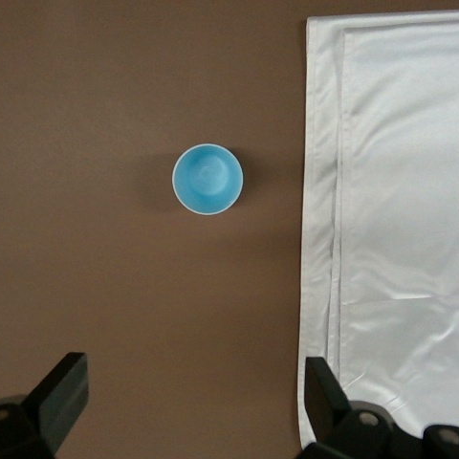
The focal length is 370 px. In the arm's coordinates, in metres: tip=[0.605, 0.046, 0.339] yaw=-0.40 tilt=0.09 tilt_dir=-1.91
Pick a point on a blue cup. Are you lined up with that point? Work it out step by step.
Blue cup: at (207, 174)
Spot straight below the gripper: (211, 234)
Offset right in the picture ≈ -0.002 m
Offset up in the picture ≈ 0.081 m
Picture right, in the arm's axes = (cos(yaw), sin(yaw)) = (cos(-0.40), sin(-0.40)) = (0.921, -0.389)
Picture up, in the arm's axes = (-sin(yaw), cos(yaw)) = (0.389, 0.921)
Move = offset right × picture right + offset up × picture up = -0.002 × (0.921, -0.389) + 0.081 × (0.389, 0.921) = (0.030, 0.075) m
Goal = tip + move = (0.605, 0.046) + (0.030, 0.075) = (0.635, 0.121) m
Length of the move = √(0.030² + 0.075²) = 0.081 m
Lined up (within 0.02 m)? 0.081 ≥ 0.02, so no
